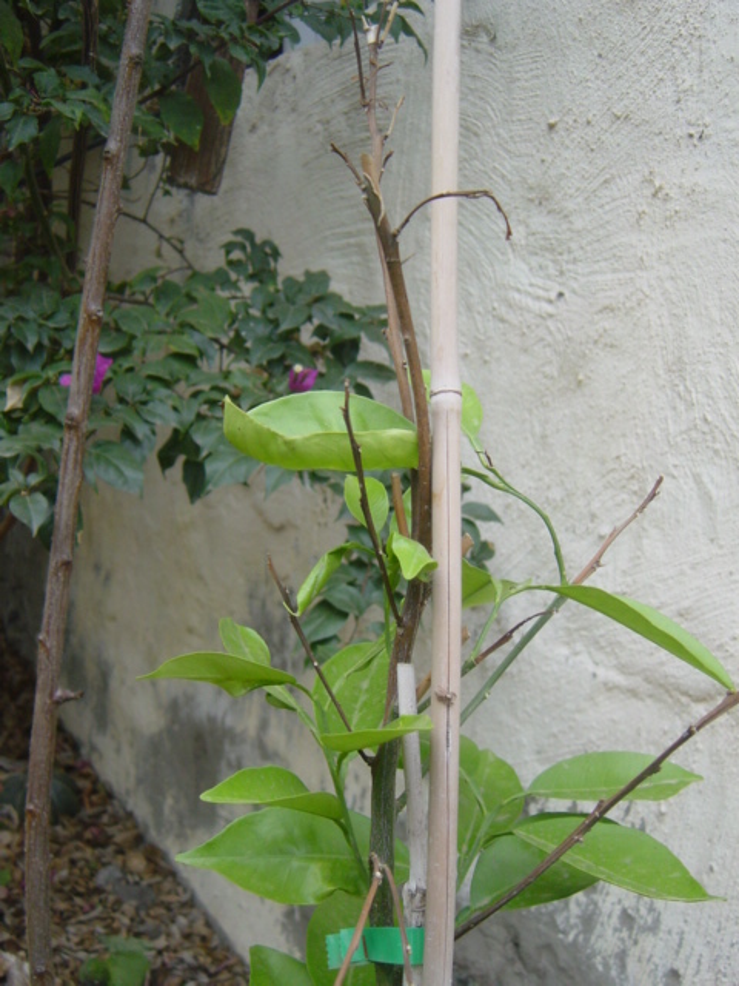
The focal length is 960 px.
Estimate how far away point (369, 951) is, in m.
0.593
